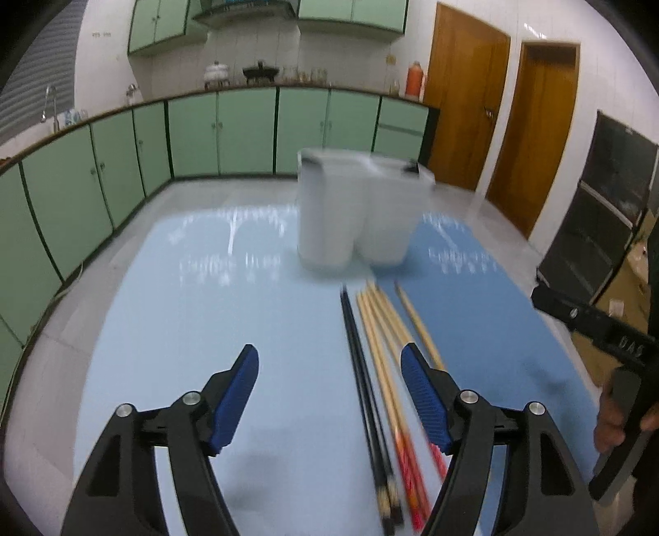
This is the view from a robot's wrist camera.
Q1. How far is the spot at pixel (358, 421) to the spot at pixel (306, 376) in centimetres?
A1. 5.7

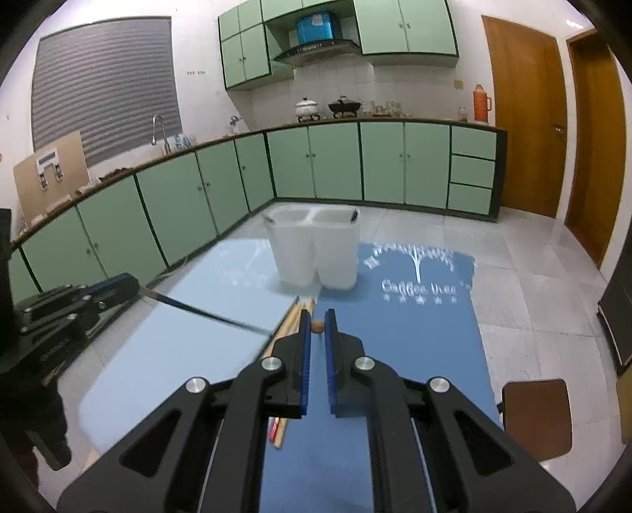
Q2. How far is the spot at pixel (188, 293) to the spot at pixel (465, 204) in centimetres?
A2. 197.1

